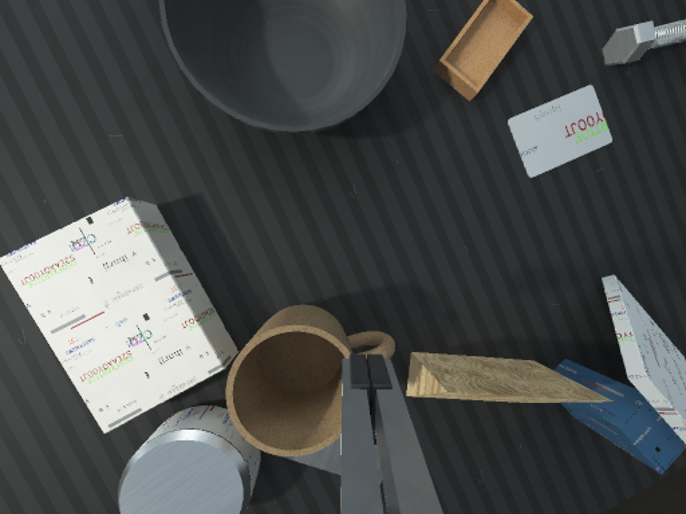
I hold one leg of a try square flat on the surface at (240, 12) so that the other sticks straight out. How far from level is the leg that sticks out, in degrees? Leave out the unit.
55

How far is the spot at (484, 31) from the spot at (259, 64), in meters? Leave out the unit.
0.186

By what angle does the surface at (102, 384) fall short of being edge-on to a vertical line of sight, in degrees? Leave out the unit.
90

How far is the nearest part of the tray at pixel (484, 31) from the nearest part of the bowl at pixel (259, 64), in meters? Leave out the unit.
0.047

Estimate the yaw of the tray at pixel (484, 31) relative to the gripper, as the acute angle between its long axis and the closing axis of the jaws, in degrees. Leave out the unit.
55

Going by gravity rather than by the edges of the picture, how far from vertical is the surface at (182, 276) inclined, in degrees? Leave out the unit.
0

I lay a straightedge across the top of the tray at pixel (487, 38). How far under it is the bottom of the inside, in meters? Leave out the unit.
0.008

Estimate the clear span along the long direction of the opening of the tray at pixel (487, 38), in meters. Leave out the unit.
0.072

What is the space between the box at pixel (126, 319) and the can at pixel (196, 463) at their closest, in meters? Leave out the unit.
0.018

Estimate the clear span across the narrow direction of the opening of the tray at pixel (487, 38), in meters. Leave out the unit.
0.033

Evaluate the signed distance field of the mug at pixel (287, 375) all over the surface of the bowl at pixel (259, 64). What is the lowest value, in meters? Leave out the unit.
0.116

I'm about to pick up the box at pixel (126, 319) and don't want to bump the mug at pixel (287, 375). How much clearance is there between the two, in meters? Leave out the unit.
0.012

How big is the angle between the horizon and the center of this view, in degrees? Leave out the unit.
85

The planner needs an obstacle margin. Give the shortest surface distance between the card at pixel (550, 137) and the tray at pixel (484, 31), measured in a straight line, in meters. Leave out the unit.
0.036

